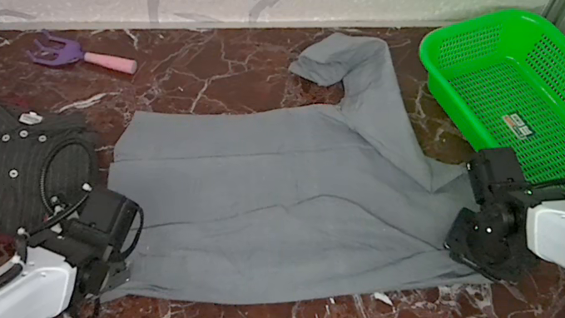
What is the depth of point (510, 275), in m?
0.823
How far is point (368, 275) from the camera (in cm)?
90.8
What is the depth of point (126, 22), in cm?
128.7
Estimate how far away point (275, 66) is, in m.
1.190
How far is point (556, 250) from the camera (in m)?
0.624
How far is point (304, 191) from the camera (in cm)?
101.2
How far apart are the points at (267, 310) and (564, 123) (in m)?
0.633
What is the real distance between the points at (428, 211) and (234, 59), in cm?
45.8
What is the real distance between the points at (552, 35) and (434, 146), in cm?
30.6
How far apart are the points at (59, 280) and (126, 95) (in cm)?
56.2
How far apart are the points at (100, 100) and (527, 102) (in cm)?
78.5
